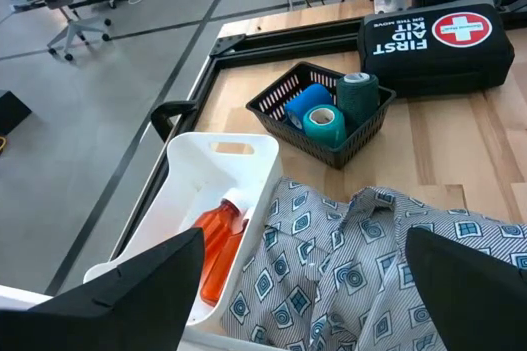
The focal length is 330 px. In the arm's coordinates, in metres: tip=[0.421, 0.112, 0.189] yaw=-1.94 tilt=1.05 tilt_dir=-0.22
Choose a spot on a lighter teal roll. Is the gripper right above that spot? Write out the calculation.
Lighter teal roll: pixel (324, 123)
Where the gripper would land: (349, 345)
Error right in the picture: about 0.003 m
Error up in the picture: about 0.227 m
Picture right, in the arm's axes = (cos(yaw), sin(yaw)) = (cos(-1.94), sin(-1.94)) = (-0.361, -0.933)
Picture up, in the arm's axes = (-sin(yaw), cos(yaw)) = (0.933, -0.361)
Move = error right * picture right + error up * picture up = 0.003 * (-0.361, -0.933) + 0.227 * (0.933, -0.361) = (0.211, -0.085) m
Target = tip + move = (0.421, 0.112) + (0.211, -0.085) = (0.632, 0.027) m
Distance to move = sqrt(0.211^2 + (-0.085)^2) = 0.227 m
Lined up (within 0.02 m)? 0.227 >= 0.02, so no
